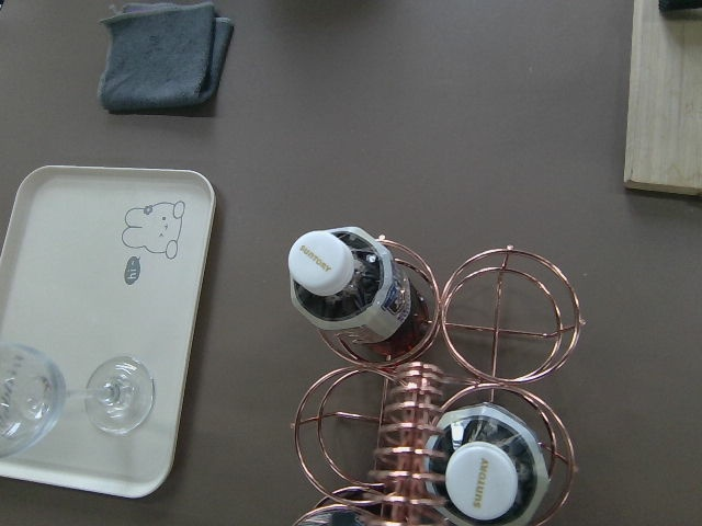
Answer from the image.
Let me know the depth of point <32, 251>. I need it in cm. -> 52.1cm
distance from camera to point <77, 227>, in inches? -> 20.5in
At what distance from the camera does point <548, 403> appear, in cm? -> 42.2cm
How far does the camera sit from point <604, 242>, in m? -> 0.443m
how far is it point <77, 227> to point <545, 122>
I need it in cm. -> 47.2cm
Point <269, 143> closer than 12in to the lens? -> no
